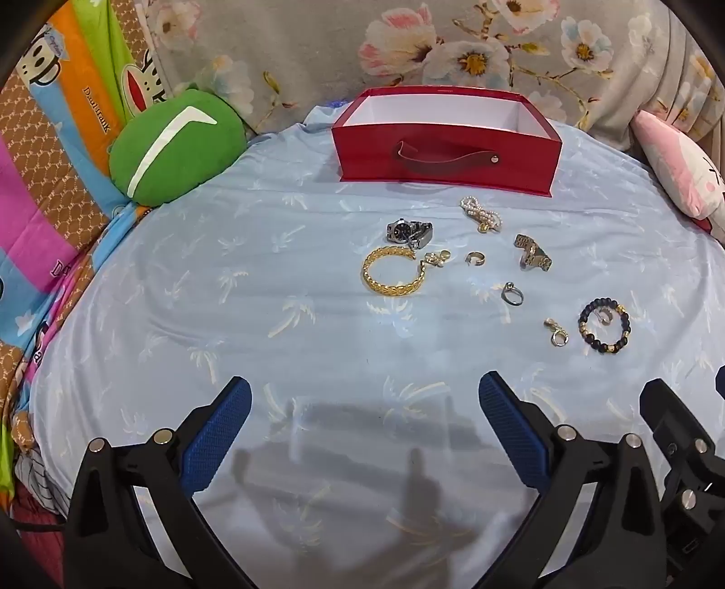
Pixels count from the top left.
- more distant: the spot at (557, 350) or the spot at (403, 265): the spot at (403, 265)
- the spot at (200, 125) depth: 485mm
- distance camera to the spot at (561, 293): 212mm
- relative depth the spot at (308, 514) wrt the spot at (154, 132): -297mm
